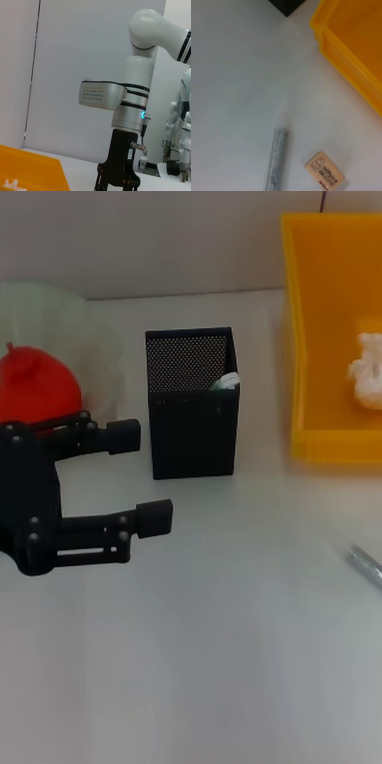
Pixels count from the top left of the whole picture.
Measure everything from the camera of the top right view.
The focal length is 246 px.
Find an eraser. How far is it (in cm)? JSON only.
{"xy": [325, 171], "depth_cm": 22.5}
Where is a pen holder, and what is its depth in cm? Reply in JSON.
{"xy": [288, 3], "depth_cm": 24.9}
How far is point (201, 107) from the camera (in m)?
0.263
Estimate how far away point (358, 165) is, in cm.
23.1
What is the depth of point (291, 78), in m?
0.257
